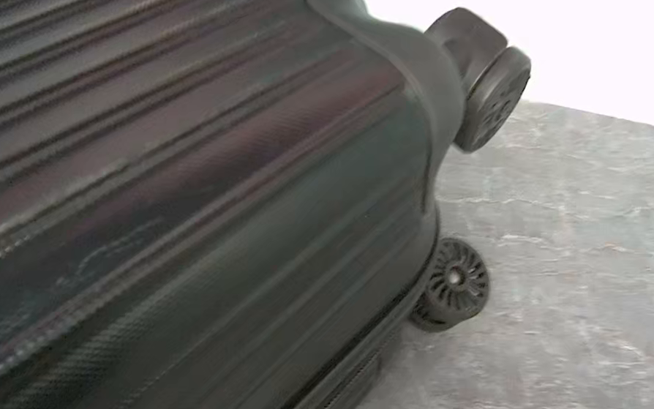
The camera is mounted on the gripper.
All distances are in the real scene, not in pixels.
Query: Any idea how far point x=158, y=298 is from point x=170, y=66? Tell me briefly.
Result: Approximately 7.4 cm.
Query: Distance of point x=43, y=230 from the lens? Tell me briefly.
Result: Depth: 13.4 cm.
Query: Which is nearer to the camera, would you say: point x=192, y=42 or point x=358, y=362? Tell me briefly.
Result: The closer one is point x=192, y=42.
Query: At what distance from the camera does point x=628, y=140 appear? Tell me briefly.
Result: I'd estimate 46.9 cm.
